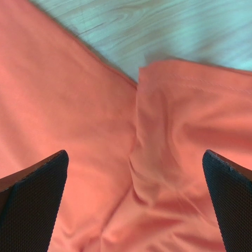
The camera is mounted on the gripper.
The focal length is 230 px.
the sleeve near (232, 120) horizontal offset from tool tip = right by 0.077 m
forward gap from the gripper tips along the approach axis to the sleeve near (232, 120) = 0.037 m
